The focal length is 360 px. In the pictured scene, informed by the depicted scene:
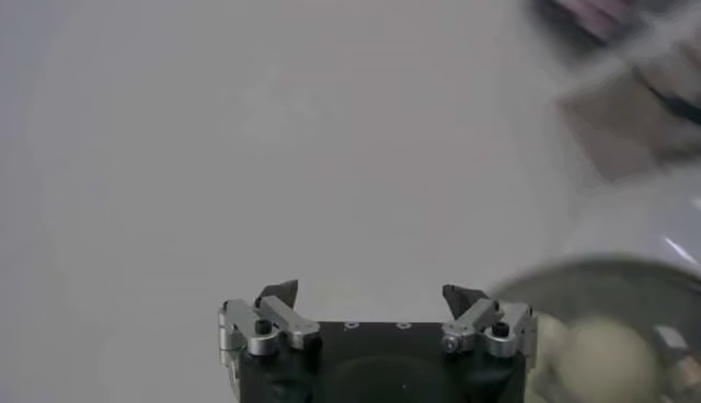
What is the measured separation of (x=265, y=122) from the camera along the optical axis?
566mm

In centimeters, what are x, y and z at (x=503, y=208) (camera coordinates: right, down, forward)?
(29.0, 1.0, 69.0)

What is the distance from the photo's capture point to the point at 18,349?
1.394 feet

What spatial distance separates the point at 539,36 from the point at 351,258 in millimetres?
634

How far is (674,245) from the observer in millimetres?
632

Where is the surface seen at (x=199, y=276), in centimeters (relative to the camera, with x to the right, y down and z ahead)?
(-21.5, 10.3, 50.5)

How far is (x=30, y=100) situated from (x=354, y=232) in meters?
0.481

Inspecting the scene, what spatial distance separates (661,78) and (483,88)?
0.402m

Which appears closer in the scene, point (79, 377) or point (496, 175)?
point (79, 377)

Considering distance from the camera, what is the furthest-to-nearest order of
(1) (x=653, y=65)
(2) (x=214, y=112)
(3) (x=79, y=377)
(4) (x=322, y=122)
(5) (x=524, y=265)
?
1. (1) (x=653, y=65)
2. (5) (x=524, y=265)
3. (4) (x=322, y=122)
4. (2) (x=214, y=112)
5. (3) (x=79, y=377)

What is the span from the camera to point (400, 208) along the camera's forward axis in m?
0.616

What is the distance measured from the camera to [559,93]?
2.525 ft

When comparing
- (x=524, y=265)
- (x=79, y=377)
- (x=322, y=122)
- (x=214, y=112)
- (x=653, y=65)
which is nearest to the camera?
(x=79, y=377)

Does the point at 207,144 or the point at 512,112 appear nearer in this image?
the point at 207,144

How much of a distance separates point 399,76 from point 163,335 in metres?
0.551

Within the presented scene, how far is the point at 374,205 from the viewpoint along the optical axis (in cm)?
60.1

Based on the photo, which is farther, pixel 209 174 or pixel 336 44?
pixel 336 44

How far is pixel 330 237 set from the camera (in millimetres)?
570

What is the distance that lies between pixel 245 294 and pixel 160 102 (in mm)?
306

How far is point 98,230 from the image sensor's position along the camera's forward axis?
475 mm

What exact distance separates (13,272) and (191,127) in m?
0.280

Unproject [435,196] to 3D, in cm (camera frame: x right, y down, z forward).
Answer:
(14.8, -1.2, 64.2)

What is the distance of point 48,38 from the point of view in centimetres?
49.0
